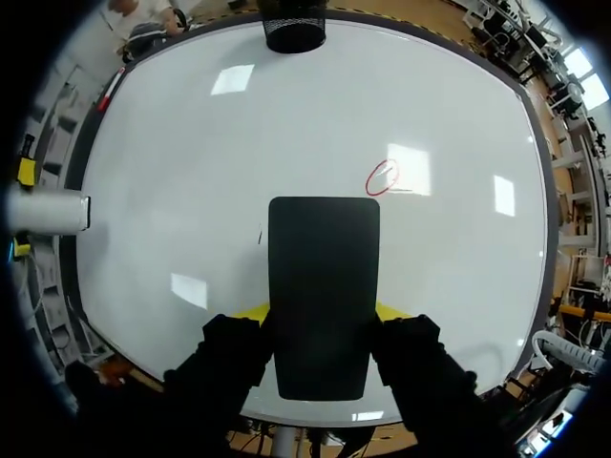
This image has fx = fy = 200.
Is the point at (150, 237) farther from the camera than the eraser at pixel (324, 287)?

yes

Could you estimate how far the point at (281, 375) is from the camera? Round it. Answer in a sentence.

It's 8 cm away.

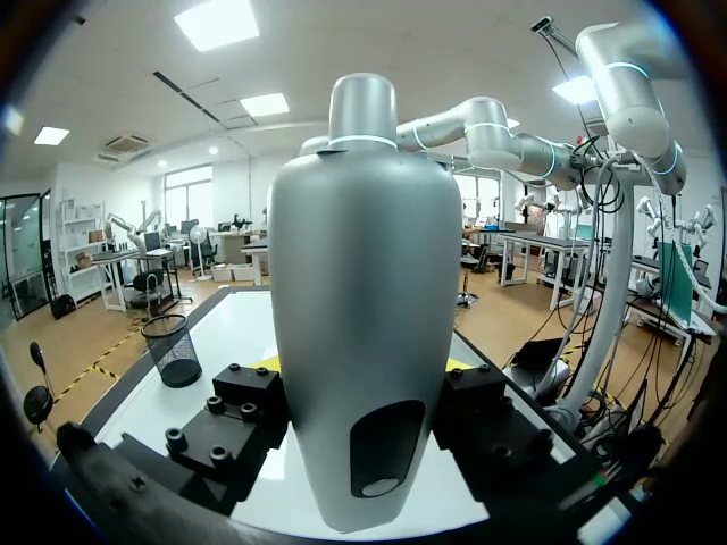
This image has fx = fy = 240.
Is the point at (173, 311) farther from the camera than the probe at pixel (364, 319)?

yes

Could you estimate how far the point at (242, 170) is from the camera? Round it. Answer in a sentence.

It's 469 cm away.

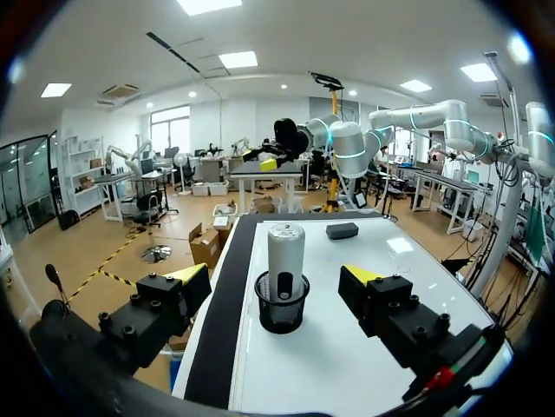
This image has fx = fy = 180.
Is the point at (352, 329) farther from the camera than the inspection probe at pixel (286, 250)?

yes

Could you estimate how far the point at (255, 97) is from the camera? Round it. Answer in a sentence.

It's 457 cm away.

